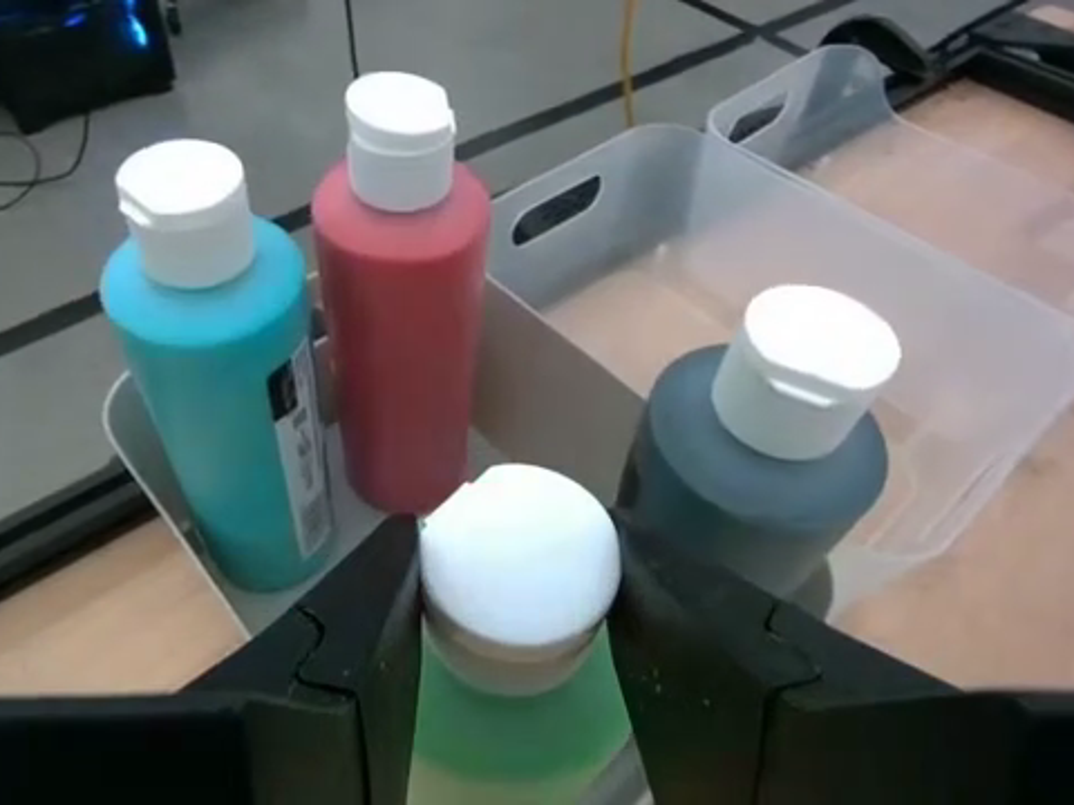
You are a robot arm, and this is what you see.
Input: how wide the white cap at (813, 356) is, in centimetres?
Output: It measures about 2.6 cm.
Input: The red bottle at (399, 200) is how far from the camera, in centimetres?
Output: It's roughly 18.5 cm from the lens.
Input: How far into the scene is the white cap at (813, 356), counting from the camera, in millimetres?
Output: 129 mm from the camera.
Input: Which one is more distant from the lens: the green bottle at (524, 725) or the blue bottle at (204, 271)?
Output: That would be the blue bottle.
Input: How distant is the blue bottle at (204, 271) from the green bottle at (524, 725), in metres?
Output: ~0.118 m
